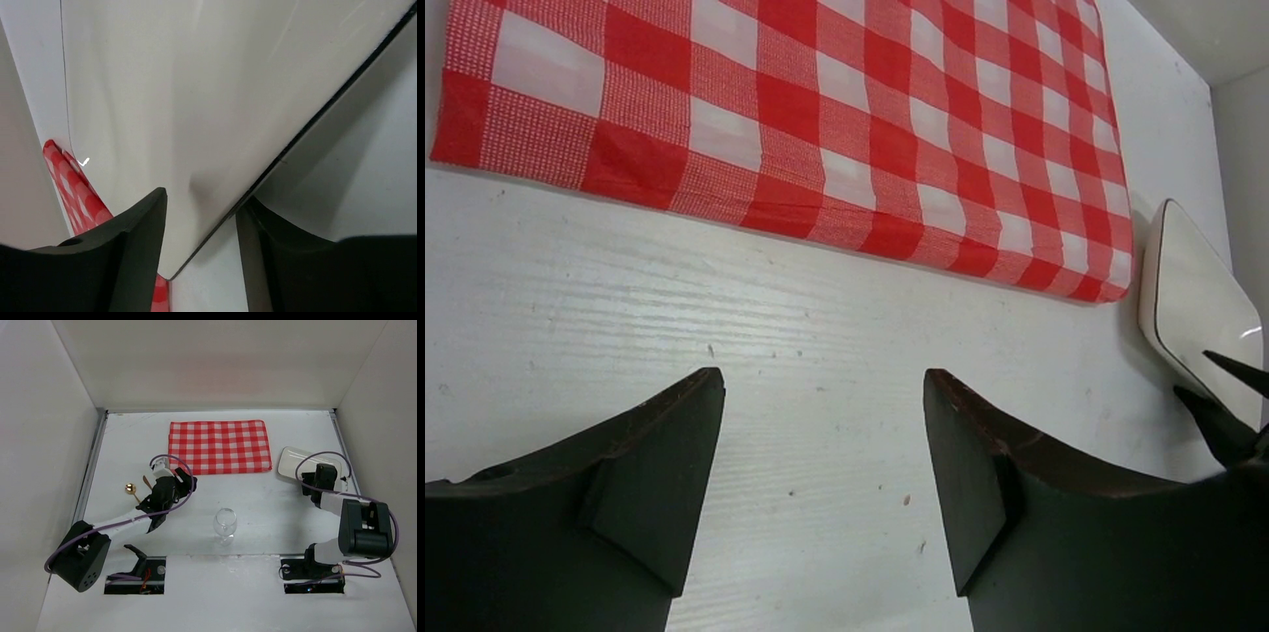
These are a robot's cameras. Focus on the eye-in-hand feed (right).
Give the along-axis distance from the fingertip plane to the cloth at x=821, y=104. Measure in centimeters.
15.8 cm
